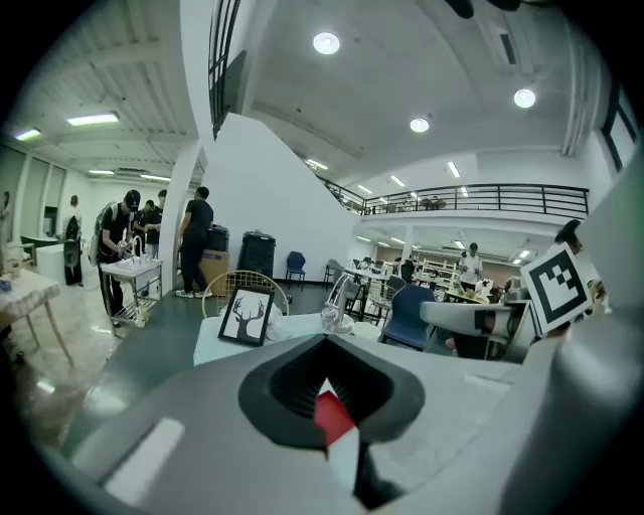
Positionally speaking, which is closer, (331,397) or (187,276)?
(331,397)

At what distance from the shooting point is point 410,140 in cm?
348.9

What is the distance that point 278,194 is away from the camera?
9.958ft

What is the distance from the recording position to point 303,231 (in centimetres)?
348.1

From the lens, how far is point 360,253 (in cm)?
513.0

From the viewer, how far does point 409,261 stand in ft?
11.249

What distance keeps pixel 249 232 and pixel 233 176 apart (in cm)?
127.3

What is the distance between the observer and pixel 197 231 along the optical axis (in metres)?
1.647

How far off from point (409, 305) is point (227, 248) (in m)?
2.739

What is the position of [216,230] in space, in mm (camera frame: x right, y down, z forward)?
(-1697, -463, 2092)

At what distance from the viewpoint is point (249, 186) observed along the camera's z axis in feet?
8.836

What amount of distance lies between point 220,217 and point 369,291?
2.962 meters

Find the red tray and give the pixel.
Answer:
(331, 411)

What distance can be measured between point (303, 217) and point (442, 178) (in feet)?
15.240

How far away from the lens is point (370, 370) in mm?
64

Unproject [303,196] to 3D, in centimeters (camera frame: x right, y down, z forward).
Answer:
(-48.7, -147.9, 336.6)

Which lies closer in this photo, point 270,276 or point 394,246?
point 270,276

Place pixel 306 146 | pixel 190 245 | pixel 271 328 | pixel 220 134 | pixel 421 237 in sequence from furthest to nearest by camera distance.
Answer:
pixel 306 146
pixel 421 237
pixel 220 134
pixel 190 245
pixel 271 328
